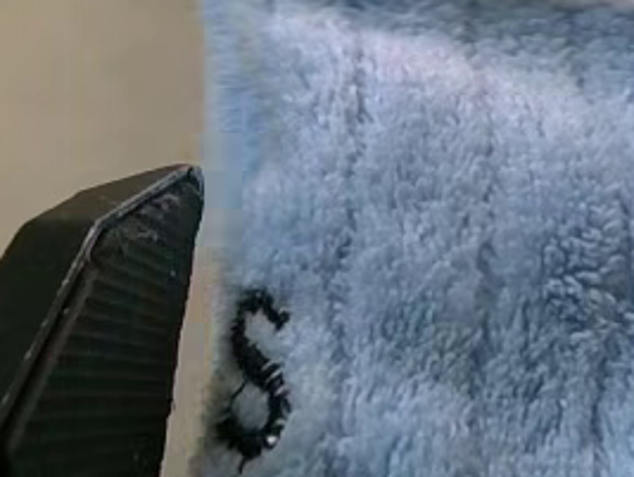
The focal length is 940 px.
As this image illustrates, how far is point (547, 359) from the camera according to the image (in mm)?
88

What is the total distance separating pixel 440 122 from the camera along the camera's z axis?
9.6cm

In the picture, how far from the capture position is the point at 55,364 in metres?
0.068

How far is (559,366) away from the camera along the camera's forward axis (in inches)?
3.47

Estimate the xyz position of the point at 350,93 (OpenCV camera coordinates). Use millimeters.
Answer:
(4, -15, 99)

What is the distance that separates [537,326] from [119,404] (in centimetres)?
3.8

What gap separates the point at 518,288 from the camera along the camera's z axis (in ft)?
0.294

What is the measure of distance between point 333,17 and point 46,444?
59 millimetres

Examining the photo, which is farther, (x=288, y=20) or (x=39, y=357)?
(x=288, y=20)

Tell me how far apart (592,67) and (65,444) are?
0.214 feet

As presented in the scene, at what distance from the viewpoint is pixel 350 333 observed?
9.0 cm

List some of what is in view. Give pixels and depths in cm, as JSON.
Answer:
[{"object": "towel", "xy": [625, 278], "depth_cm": 8.9}]

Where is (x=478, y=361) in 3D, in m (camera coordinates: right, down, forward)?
(0.015, 0.011, 0.088)

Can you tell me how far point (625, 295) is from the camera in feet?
0.293

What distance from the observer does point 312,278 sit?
9.3 cm

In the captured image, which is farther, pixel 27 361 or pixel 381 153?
pixel 381 153
